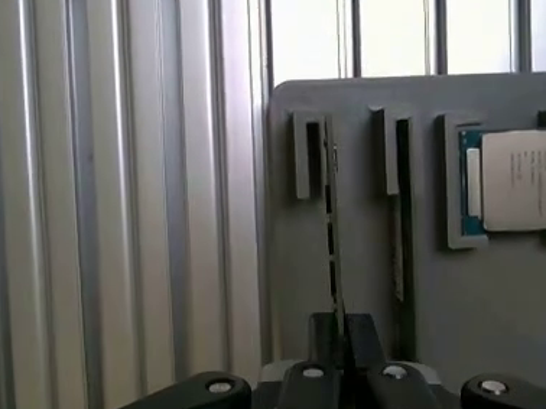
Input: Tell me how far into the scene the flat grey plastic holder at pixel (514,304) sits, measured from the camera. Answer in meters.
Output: 0.251 m
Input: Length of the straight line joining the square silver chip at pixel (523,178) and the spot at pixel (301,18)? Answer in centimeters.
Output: 11.8 cm
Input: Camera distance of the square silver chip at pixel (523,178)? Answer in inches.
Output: 9.1 in
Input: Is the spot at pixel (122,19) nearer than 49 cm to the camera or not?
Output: Yes
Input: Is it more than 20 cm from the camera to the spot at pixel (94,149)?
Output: Yes
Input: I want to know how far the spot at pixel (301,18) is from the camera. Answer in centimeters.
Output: 24.9 cm
